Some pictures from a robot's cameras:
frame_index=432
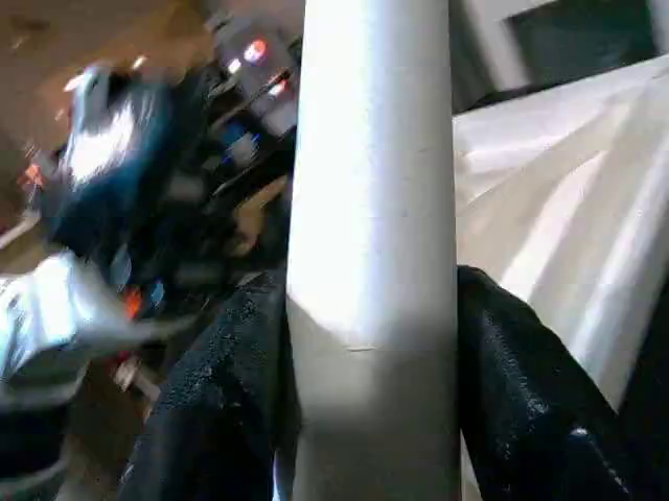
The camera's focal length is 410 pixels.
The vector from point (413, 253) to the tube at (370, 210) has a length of 1.2cm.
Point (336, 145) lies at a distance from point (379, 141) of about 0.9cm.
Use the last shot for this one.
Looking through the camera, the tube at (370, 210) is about 8.6cm away.
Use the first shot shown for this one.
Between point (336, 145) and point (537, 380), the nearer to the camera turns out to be point (537, 380).
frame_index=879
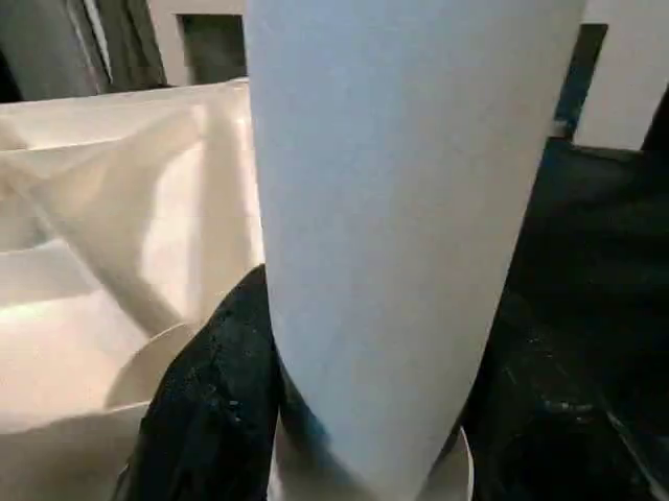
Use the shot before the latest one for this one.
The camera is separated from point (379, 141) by 8.9cm.
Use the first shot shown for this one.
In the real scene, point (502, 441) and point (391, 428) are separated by 1.9cm, point to point.
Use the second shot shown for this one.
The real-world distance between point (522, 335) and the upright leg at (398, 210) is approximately 3.6cm.
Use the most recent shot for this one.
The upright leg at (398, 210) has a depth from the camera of 5.0cm.
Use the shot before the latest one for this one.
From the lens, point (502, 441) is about 7.0cm away.
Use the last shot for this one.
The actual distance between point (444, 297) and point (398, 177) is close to 1.9cm.
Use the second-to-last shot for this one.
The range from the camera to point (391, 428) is 7.7cm.
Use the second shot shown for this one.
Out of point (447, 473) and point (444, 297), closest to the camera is point (444, 297).
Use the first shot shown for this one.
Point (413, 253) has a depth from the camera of 8.5cm.
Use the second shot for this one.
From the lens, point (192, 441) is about 5.3cm away.
